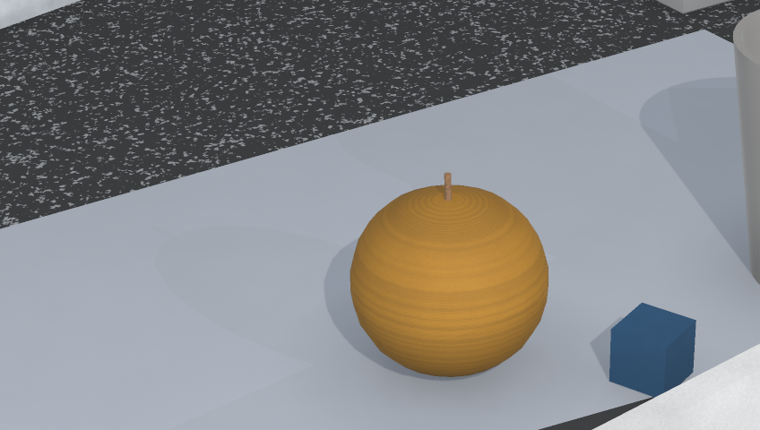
Could you estimate how far the cube seen at x=652, y=350 is from the camera?

About 67.3 centimetres.

How far away does the point at x=398, y=238 sit from the point where this was shot?

Maybe 66.7 centimetres.

What depth does the camera see the point at x=392, y=288 at?

66.4 centimetres, roughly.

What depth would a depth sensor at the camera report for the point at x=315, y=47?

That's 325.5 centimetres.

What's the distance between the point at x=315, y=47 and the cube seen at x=652, y=350?

Approximately 261.3 centimetres.

Which of the point at x=410, y=305 and the point at x=563, y=227 is at the front, depth-wise?

The nearer one is the point at x=410, y=305.

Estimate how far from the lens the point at x=395, y=59 is.

About 319.8 centimetres.

